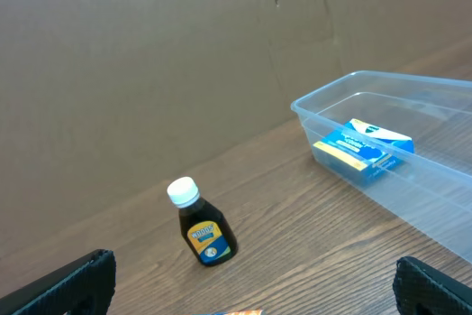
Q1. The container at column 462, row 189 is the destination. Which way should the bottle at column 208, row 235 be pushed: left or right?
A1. right

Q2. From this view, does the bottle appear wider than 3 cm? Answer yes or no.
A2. Yes.

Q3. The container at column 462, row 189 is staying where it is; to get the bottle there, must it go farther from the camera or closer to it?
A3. closer

